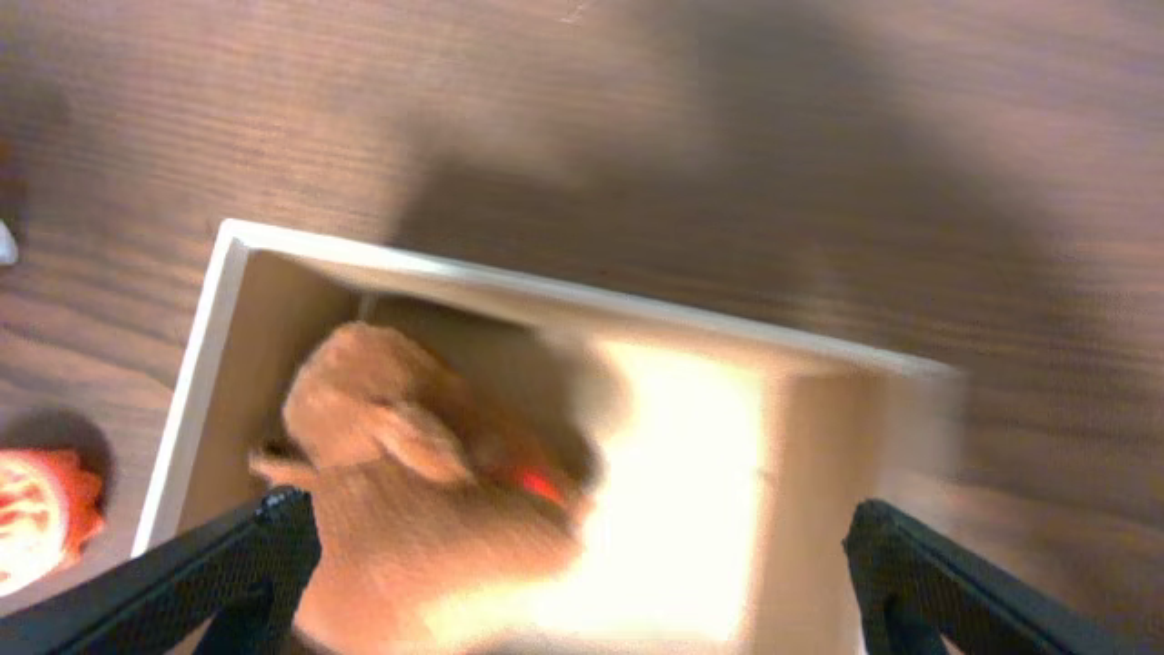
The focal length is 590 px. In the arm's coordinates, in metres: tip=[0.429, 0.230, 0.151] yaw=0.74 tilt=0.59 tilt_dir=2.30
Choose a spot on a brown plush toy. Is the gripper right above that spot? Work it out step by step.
Brown plush toy: pixel (446, 499)
Spot straight below the gripper: (575, 468)
Offset right in the picture ≈ -0.037 m
Offset up in the picture ≈ -0.004 m
Picture right, in the arm's axes = (cos(yaw), sin(yaw)) = (cos(0.74), sin(0.74)) = (0.738, 0.674)
Picture up, in the arm's axes = (-sin(yaw), cos(yaw)) = (-0.674, 0.738)
Move = offset right × picture right + offset up × picture up = -0.037 × (0.738, 0.674) + (-0.004) × (-0.674, 0.738) = (-0.025, -0.028) m
New position = tip + move = (0.429, 0.230) + (-0.025, -0.028) = (0.404, 0.202) m
Length of the move = √((-0.025)² + (-0.028)²) = 0.038 m
Lined up (within 0.02 m)? 0.038 ≥ 0.02, so no
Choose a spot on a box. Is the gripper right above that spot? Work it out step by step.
Box: pixel (757, 424)
Spot straight below the gripper: (575, 468)
Offset right in the picture ≈ 0.076 m
Offset up in the picture ≈ 0.018 m
Picture right, in the arm's axes = (cos(yaw), sin(yaw)) = (cos(0.74), sin(0.74)) = (0.738, 0.674)
Picture up, in the arm's axes = (-sin(yaw), cos(yaw)) = (-0.674, 0.738)
Move = offset right × picture right + offset up × picture up = 0.076 × (0.738, 0.674) + 0.018 × (-0.674, 0.738) = (0.044, 0.065) m
New position = tip + move = (0.429, 0.230) + (0.044, 0.065) = (0.473, 0.295) m
Length of the move = √(0.044² + 0.065²) = 0.078 m
Lined up (within 0.02 m)? 0.078 ≥ 0.02, so no
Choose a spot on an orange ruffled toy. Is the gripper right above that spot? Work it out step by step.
Orange ruffled toy: pixel (50, 490)
Spot straight below the gripper: (575, 468)
Offset right in the picture ≈ -0.195 m
Offset up in the picture ≈ -0.007 m
Picture right, in the arm's axes = (cos(yaw), sin(yaw)) = (cos(0.74), sin(0.74)) = (0.738, 0.674)
Picture up, in the arm's axes = (-sin(yaw), cos(yaw)) = (-0.674, 0.738)
Move = offset right × picture right + offset up × picture up = -0.195 × (0.738, 0.674) + (-0.007) × (-0.674, 0.738) = (-0.139, -0.137) m
New position = tip + move = (0.429, 0.230) + (-0.139, -0.137) = (0.290, 0.093) m
Length of the move = √((-0.139)² + (-0.137)²) = 0.195 m
Lined up (within 0.02 m)? 0.195 ≥ 0.02, so no
